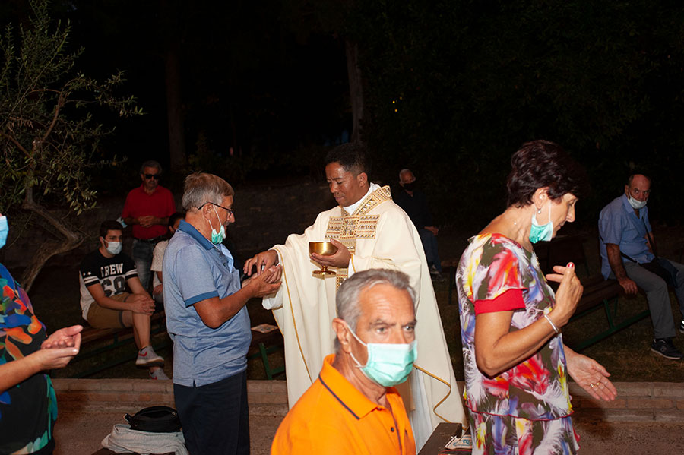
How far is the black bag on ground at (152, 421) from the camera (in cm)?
430.1
